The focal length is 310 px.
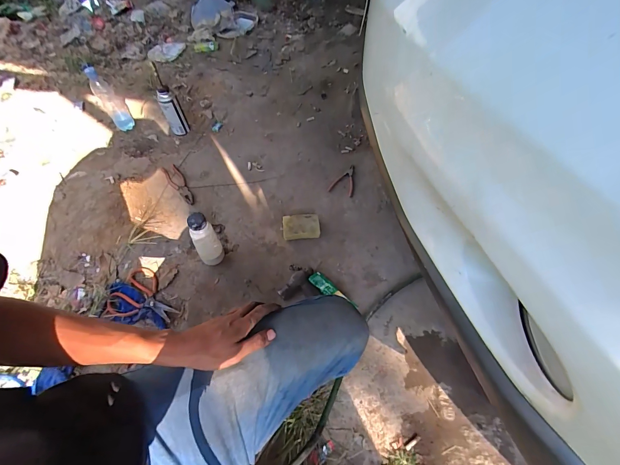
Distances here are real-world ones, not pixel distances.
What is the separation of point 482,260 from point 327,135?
987 mm

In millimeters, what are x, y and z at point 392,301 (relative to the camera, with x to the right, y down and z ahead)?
(208, 175, 780)

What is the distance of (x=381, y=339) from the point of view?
736 mm

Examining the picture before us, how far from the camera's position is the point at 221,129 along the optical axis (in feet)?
4.05

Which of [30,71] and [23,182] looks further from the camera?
[30,71]

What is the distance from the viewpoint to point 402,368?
699mm

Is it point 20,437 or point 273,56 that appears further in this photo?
point 273,56

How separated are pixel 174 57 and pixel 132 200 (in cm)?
98.0

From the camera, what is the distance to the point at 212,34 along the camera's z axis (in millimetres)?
1716

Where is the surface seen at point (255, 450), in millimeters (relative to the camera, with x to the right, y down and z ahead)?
(-84, 337, 476)

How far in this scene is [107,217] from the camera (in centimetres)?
97.1

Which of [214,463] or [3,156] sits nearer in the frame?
[214,463]

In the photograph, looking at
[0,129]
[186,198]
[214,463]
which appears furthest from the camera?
[0,129]

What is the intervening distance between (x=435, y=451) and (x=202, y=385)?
49.0cm

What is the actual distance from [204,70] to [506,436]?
175.4 centimetres

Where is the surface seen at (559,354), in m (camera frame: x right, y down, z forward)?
(0.186, 0.090, 0.229)

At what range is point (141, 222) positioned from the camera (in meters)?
0.97

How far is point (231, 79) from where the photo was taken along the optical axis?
1449 mm

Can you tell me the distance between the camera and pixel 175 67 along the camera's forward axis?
1.56 meters

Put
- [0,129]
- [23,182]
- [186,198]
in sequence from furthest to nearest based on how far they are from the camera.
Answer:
[0,129] → [23,182] → [186,198]

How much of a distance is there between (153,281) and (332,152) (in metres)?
0.73

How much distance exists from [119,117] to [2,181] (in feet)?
1.49

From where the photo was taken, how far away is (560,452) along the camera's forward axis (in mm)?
253
